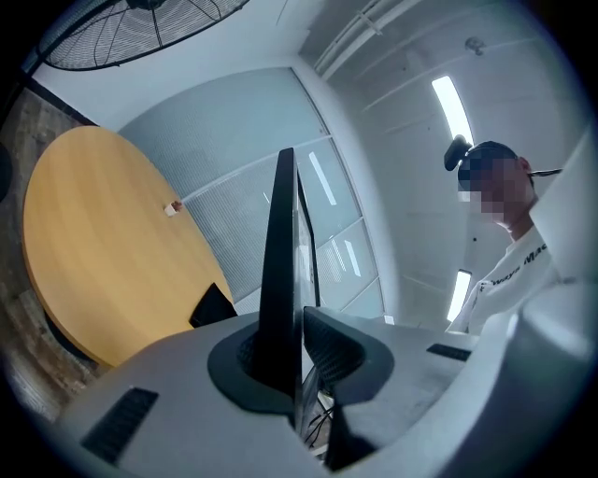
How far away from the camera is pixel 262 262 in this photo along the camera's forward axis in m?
1.37

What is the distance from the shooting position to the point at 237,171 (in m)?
1.16

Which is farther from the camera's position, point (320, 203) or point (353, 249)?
point (353, 249)

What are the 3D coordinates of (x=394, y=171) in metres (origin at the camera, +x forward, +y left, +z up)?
(1.890, -1.545, 1.098)

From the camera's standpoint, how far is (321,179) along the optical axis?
1.51 meters

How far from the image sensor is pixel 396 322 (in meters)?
2.91

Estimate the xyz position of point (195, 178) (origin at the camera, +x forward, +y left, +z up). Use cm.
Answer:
(102.1, 90.3, 53.1)

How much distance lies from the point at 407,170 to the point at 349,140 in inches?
44.29

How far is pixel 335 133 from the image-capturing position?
148.3 centimetres

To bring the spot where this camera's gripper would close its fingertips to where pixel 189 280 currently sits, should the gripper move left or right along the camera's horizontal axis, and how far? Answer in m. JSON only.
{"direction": "left", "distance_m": 0.429}

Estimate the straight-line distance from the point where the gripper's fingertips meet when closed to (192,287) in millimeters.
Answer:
546

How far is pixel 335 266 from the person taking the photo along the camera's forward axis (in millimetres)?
1759

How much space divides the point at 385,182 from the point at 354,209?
803 mm

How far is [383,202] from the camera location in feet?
6.42

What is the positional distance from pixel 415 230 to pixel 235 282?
116.59 inches

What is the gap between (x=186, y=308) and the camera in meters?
0.34

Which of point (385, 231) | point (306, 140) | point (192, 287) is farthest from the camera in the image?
point (385, 231)

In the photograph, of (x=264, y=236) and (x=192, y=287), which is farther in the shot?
(x=264, y=236)

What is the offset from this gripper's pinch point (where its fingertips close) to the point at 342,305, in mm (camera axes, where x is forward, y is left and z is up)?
(1817, -638, -936)

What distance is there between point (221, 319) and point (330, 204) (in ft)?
4.89

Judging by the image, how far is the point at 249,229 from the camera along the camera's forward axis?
50.35 inches

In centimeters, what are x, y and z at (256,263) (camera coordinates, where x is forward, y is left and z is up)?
(135.1, 41.8, -24.4)

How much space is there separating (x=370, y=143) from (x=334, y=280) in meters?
2.04

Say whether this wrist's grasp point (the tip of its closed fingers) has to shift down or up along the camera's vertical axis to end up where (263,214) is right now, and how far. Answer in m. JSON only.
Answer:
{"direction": "up", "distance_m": 0.292}

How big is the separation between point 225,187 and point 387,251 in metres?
2.49

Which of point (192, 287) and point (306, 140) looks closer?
point (192, 287)

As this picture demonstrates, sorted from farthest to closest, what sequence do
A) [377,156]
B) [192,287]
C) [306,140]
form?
[377,156]
[306,140]
[192,287]
